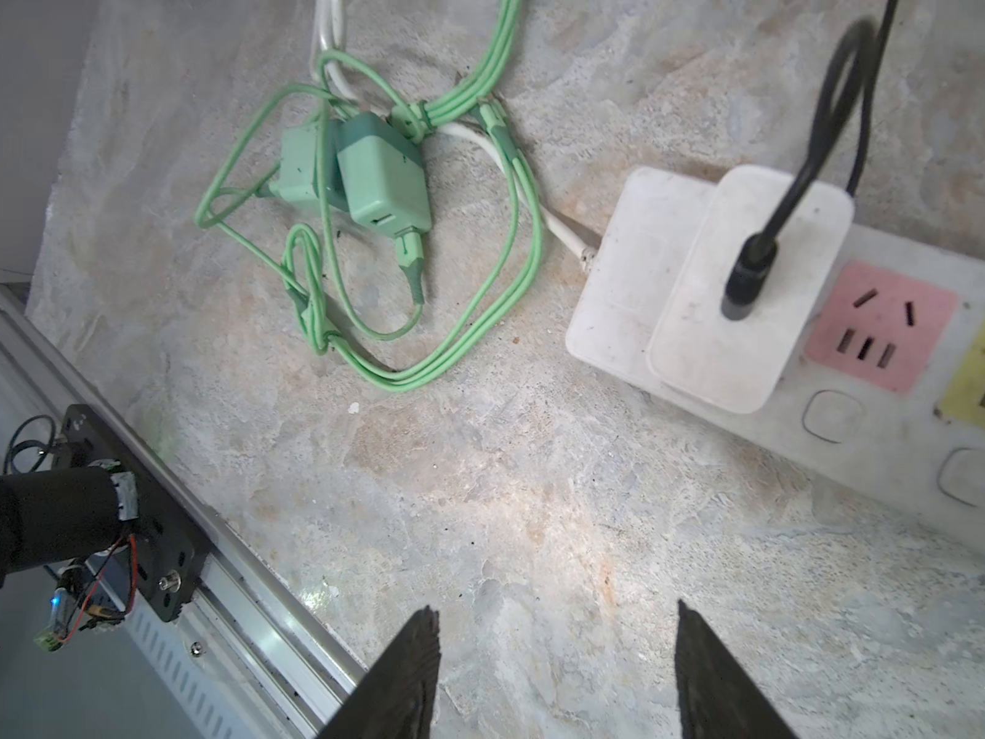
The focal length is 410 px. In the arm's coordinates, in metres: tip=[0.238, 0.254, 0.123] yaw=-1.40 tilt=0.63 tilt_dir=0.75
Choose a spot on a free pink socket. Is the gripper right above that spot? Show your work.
Free pink socket: pixel (884, 314)
Where the gripper would land: (633, 521)
Error right in the picture ≈ 0.091 m
Error up in the picture ≈ 0.078 m
Picture right, in the arm's axes = (cos(yaw), sin(yaw)) = (cos(-1.40), sin(-1.40)) = (0.170, -0.985)
Picture up, in the arm's axes = (-sin(yaw), cos(yaw)) = (0.985, 0.170)
Move = error right * picture right + error up * picture up = 0.091 * (0.170, -0.985) + 0.078 * (0.985, 0.170) = (0.092, -0.076) m
Goal = tip + move = (0.238, 0.254) + (0.092, -0.076) = (0.330, 0.178) m
Length of the move = sqrt(0.092^2 + (-0.076)^2) = 0.119 m
Lined up (within 0.02 m)? 0.119 >= 0.02, so no
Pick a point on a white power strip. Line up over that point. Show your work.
White power strip: pixel (978, 406)
Where the gripper would land: (633, 521)
Error right in the picture ≈ 0.114 m
Error up in the picture ≈ 0.049 m
Picture right, in the arm's axes = (cos(yaw), sin(yaw)) = (cos(-1.40), sin(-1.40)) = (0.170, -0.985)
Picture up, in the arm's axes = (-sin(yaw), cos(yaw)) = (0.985, 0.170)
Move = error right * picture right + error up * picture up = 0.114 * (0.170, -0.985) + 0.049 * (0.985, 0.170) = (0.068, -0.104) m
Goal = tip + move = (0.238, 0.254) + (0.068, -0.104) = (0.306, 0.150) m
Length of the move = sqrt(0.068^2 + (-0.104)^2) = 0.124 m
Already lined up (within 0.02 m)? 0.124 >= 0.02, so no
